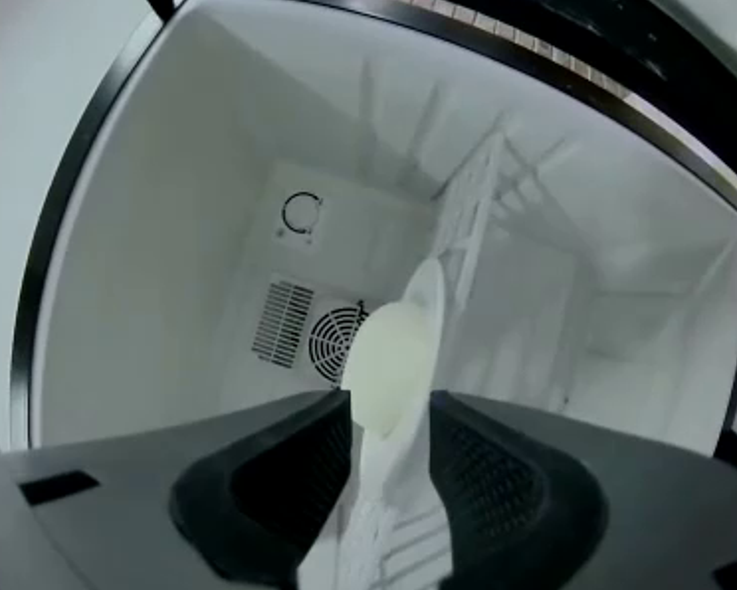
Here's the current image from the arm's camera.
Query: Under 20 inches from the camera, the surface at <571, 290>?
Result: yes
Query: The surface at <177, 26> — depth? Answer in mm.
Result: The depth is 107 millimetres.
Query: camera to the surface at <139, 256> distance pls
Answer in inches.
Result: 6.4 inches from the camera.
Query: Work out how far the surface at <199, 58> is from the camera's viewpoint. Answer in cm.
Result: Its depth is about 12.7 centimetres.
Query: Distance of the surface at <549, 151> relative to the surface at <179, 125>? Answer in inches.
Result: My estimate is 9.1 inches.
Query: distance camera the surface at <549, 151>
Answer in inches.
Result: Close to 6.0 inches.
